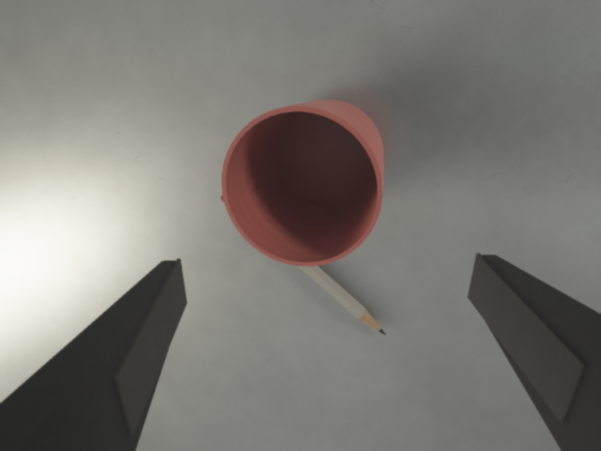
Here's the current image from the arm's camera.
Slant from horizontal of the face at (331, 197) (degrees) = 0
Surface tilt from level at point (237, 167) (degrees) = 90
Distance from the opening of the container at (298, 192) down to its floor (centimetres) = 6.9
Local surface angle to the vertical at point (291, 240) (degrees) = 1
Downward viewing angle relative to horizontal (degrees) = 66
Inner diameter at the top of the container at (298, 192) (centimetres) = 5.9
